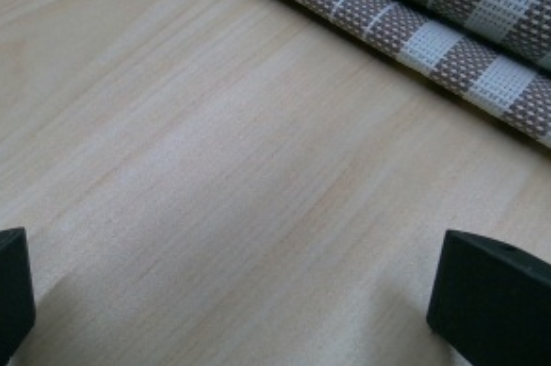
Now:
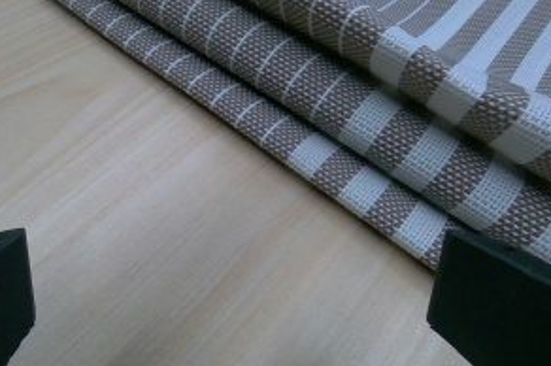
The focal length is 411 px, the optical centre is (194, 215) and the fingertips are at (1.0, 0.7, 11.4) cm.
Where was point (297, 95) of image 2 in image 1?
out of view
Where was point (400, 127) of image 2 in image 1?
out of view
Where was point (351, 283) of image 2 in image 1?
[489, 195]
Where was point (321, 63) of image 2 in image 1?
out of view
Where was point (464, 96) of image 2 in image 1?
out of view
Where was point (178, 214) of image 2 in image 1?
[268, 117]
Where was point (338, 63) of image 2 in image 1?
out of view
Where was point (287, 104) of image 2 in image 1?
out of view
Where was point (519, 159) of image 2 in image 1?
out of view
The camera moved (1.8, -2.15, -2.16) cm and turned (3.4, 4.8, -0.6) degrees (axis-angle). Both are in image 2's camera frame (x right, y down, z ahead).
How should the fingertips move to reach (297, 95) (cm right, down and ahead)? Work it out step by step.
In image 1: out of view, so can't triangulate
Depth by eye ≈ 15.1 cm
Right of the camera = (x − centre x) × depth / focal length = (297 − 194) × 15.1 / 411 = 3.8 cm
Down from the camera = (y − centre y) × depth / focal length = (95 − 215) × 15.1 / 411 = -4.4 cm
From the fingertips = (right, down, depth) − fingertips = (3.8, -4.4, 15.1) − (1.0, 0.7, 11.4) = (2.8, -5.1, 3.7) cm
Is that point where the fingertips would close? no
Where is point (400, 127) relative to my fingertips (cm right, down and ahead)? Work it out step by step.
In image 1: out of view, so can't triangulate
Depth by eye ≈ 13.9 cm
Right of the camera = (x − centre x) × depth / focal length = (400 − 194) × 13.9 / 411 = 7.0 cm
Down from the camera = (y − centre y) × depth / focal length = (127 − 215) × 13.9 / 411 = -3.0 cm
From the fingertips = (right, down, depth) − fingertips = (7.0, -3.0, 13.9) − (1.0, 0.7, 11.4) = (6.0, -3.7, 2.5) cm
Is that point where the fingertips would close? no
